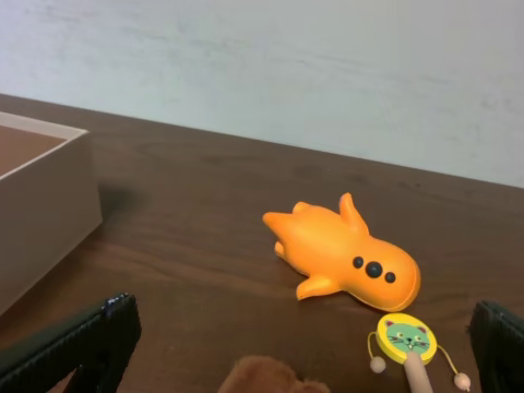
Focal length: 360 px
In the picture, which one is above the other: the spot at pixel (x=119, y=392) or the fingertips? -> the fingertips
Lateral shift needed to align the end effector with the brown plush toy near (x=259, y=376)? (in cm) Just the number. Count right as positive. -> -2.3
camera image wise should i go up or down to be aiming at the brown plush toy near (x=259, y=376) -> down
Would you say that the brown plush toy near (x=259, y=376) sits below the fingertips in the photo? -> yes
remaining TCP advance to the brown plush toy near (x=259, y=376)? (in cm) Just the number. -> 6.0
